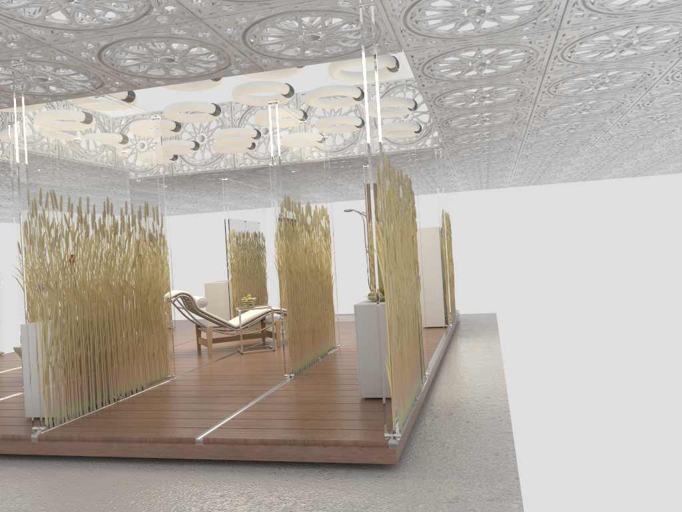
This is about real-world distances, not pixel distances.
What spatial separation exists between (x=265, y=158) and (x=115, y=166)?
5.46 meters

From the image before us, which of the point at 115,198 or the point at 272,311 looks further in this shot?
the point at 272,311

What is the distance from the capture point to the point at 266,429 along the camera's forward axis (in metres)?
3.87

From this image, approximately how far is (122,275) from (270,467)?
236cm

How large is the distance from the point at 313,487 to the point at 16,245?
407 centimetres

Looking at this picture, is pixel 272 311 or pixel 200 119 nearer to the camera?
pixel 272 311

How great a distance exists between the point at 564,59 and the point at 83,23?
13.3 ft

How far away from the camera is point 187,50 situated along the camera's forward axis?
464 cm

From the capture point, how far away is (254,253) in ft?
36.9

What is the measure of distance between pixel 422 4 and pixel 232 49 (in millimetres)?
1556

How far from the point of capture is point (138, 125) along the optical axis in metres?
5.48

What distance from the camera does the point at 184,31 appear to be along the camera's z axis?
4269 millimetres

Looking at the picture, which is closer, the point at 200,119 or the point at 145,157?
the point at 145,157

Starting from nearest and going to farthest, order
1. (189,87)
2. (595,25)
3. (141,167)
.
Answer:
(595,25), (141,167), (189,87)

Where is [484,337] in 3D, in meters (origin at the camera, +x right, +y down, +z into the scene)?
(2.09, 1.18, 8.59)

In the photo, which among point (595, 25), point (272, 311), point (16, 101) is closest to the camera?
point (16, 101)

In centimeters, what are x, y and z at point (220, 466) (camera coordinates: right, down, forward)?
(-75, 132, 370)

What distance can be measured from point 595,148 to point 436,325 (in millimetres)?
4726

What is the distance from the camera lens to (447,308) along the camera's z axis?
885cm

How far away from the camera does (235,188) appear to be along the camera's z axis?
10592 millimetres

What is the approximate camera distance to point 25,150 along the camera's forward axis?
13.5 feet

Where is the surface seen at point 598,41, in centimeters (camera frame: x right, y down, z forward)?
(219, -182, 502)

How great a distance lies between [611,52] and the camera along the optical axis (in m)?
5.30
